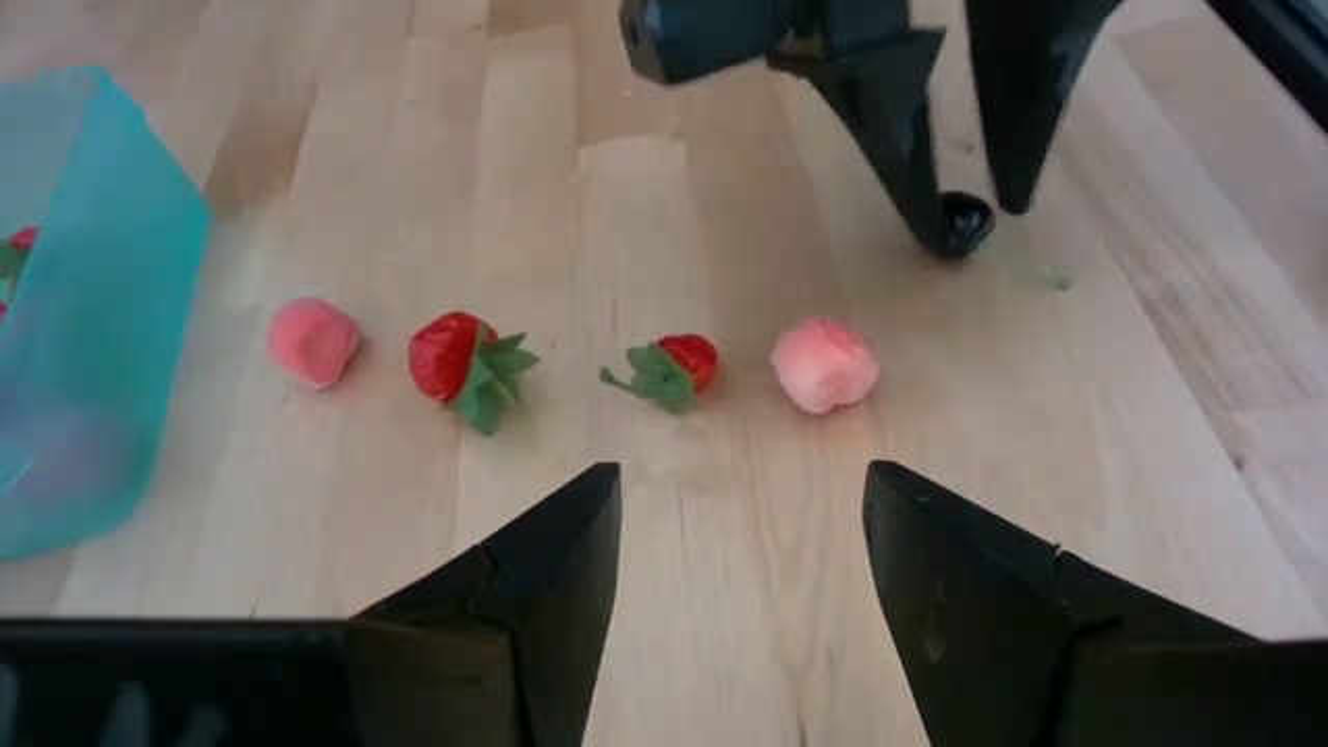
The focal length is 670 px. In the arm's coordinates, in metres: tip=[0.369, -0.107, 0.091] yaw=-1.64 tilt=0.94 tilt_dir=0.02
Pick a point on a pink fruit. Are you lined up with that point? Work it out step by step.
Pink fruit: pixel (318, 343)
Spot straight below the gripper: (748, 630)
Gap right in the image ≈ -0.147 m
Gap up in the image ≈ 0.100 m
Image right, in the arm's axes = (cos(yaw), sin(yaw)) = (cos(-1.64), sin(-1.64)) = (-0.069, -0.998)
Image up, in the arm's axes = (-sin(yaw), cos(yaw)) = (0.998, -0.069)
Move = gap right · image right + gap up · image up = -0.147 · (-0.069, -0.998) + 0.100 · (0.998, -0.069) = (0.110, 0.140) m
New position = tip + move = (0.369, -0.107) + (0.110, 0.140) = (0.479, 0.033) m
Length of the move = √(0.110² + 0.140²) = 0.178 m
Lined up (within 0.02 m)? 0.178 ≥ 0.02, so no
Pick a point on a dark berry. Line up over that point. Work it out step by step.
Dark berry: pixel (959, 216)
Spot straight below the gripper: (748, 630)
Gap right in the image ≈ 0.081 m
Gap up in the image ≈ 0.128 m
Image right, in the arm's axes = (cos(yaw), sin(yaw)) = (cos(-1.64), sin(-1.64)) = (-0.069, -0.998)
Image up, in the arm's axes = (-sin(yaw), cos(yaw)) = (0.998, -0.069)
Move = gap right · image right + gap up · image up = 0.081 · (-0.069, -0.998) + 0.128 · (0.998, -0.069) = (0.122, -0.090) m
New position = tip + move = (0.369, -0.107) + (0.122, -0.090) = (0.491, -0.197) m
Length of the move = √(0.122² + (-0.090)²) = 0.152 m
Lined up already (within 0.02 m)? 0.152 ≥ 0.02, so no
